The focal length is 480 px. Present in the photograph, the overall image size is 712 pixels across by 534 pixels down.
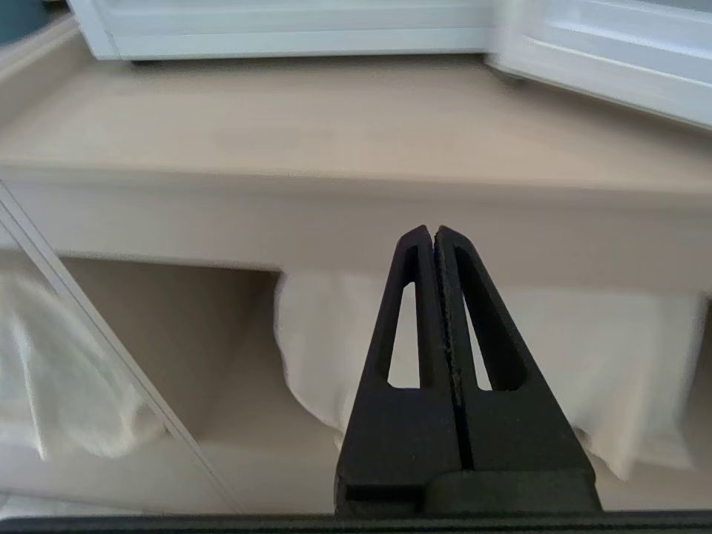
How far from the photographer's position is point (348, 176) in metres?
0.319

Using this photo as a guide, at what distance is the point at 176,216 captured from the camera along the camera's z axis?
0.381 m

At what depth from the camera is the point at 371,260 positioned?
0.379 meters

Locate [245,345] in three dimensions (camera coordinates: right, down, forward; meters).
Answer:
(-0.191, 0.137, 0.848)

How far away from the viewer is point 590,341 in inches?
20.85

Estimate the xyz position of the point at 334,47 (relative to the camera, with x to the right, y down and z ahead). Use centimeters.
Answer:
(-1.9, -19.0, 41.7)

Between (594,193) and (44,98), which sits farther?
(44,98)

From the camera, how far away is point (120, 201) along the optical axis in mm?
380

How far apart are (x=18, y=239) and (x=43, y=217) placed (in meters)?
0.058

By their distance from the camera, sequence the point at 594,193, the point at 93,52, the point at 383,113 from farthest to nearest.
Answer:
the point at 93,52 → the point at 383,113 → the point at 594,193

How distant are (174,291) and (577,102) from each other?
534mm

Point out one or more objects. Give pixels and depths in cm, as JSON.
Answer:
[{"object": "door", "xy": [681, 89], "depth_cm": 28.9}]

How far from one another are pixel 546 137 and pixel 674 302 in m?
0.304

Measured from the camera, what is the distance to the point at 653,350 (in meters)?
0.517

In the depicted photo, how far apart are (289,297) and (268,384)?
256mm

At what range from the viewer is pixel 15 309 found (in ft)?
2.371

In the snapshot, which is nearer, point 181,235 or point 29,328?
point 181,235

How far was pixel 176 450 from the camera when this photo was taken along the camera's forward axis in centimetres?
77.2
